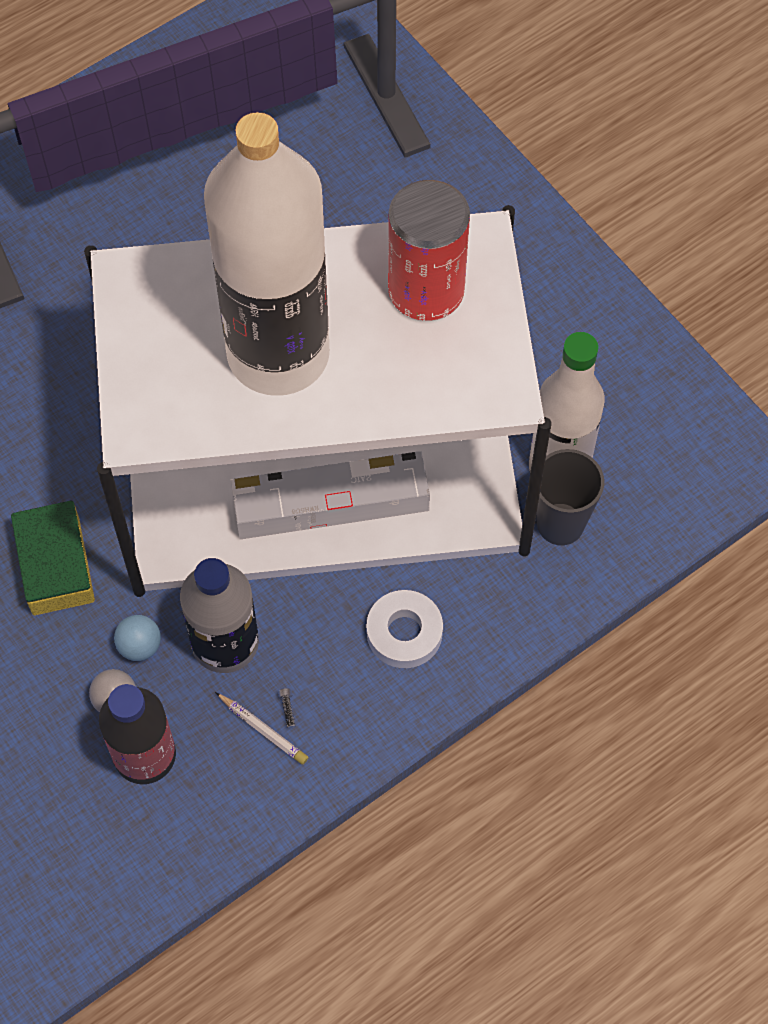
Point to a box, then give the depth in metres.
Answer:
(330, 495), 1.834 metres

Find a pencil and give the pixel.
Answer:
(264, 730)

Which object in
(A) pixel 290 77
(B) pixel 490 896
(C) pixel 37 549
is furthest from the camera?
(B) pixel 490 896

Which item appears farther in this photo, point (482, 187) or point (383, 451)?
point (482, 187)

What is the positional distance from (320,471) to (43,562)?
0.895 ft

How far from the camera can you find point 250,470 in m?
1.886

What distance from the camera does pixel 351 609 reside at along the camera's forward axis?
1.842 m

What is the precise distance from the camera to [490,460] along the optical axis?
6.204 feet

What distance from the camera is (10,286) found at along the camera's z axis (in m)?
1.979

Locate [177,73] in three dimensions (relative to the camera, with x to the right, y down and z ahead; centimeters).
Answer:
(-20.0, -42.5, 189.0)

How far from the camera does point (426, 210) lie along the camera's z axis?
5.167 feet

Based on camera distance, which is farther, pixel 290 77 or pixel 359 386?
pixel 290 77

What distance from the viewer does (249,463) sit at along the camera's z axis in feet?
6.199

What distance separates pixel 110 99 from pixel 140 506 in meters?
0.394

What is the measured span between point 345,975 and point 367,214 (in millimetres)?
1022

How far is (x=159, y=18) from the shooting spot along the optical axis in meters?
3.161

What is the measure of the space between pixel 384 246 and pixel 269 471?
0.943 ft

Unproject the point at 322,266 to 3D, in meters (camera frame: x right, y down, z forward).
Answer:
(-0.048, -0.191, 1.517)

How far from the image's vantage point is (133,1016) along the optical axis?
2481 millimetres
